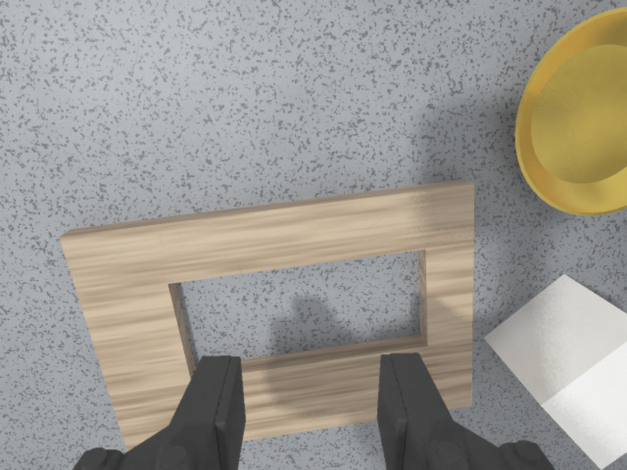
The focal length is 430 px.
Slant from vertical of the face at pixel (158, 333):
90°
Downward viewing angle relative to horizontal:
71°
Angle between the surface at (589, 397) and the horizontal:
0°
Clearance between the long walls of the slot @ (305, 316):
5 cm
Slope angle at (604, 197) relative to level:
41°
